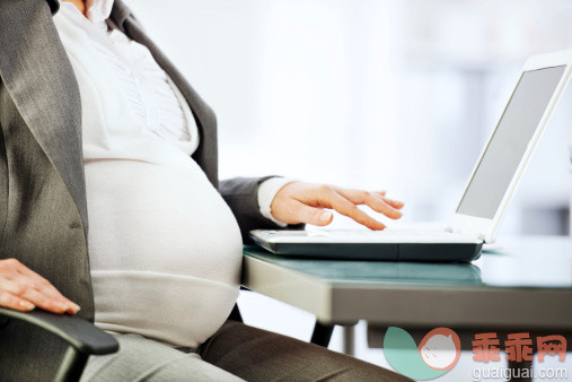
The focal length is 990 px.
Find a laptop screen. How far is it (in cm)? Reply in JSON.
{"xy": [510, 141], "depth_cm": 117.6}
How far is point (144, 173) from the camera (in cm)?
120.6
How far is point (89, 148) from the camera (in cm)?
121.0
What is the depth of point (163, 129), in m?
1.40
